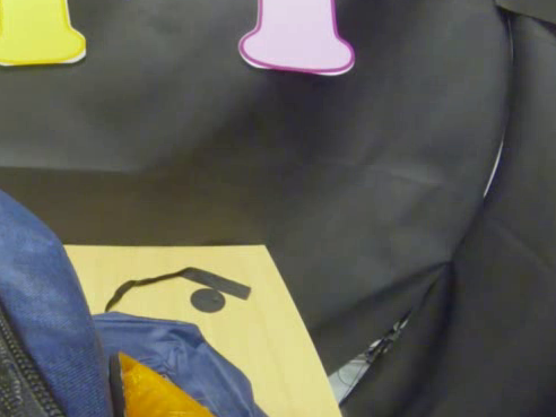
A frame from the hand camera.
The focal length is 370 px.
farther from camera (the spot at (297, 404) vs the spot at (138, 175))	the spot at (138, 175)
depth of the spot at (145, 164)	554mm
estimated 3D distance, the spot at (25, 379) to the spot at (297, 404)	457mm
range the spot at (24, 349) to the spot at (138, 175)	534mm
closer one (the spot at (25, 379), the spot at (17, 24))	the spot at (25, 379)
